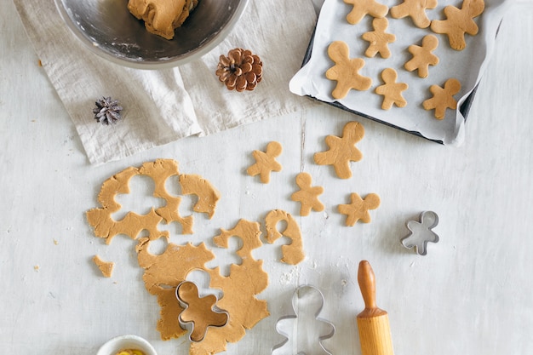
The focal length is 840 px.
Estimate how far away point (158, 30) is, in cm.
129.1
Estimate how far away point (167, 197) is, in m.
1.367
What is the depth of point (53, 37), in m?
1.348
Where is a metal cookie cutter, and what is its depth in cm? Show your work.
Position in the image: (198, 311)
Endpoints: (180, 283), (209, 327)
Span in the image = √((209 - 180)² + (327 - 283)²) = 53 px
Physical span ≈ 8.4 cm
Distance = focal length × physical span / span in the image = 840 × 8.4 / 53 = 133.1 cm
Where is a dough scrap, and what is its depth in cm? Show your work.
Position in the image: (154, 214)
Endpoints: (88, 215), (214, 188)
Span in the image = √((214 - 88)² + (215 - 188)²) = 129 px
Physical span ≈ 20.9 cm
Distance = focal length × physical span / span in the image = 840 × 20.9 / 129 = 136.1 cm
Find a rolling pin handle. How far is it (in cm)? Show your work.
Position in the image: (367, 284)
Endpoints: (363, 260), (370, 308)
Span in the image = √((370 - 363)² + (308 - 260)²) = 49 px
Physical span ≈ 7.5 cm
Distance = focal length × physical span / span in the image = 840 × 7.5 / 49 = 128.6 cm
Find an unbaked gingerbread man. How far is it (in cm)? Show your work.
Position in the image: (342, 150)
Endpoints: (333, 167), (358, 123)
Span in the image = √((358 - 333)² + (167 - 123)²) = 51 px
Physical span ≈ 8.3 cm
Distance = focal length × physical span / span in the image = 840 × 8.3 / 51 = 136.7 cm
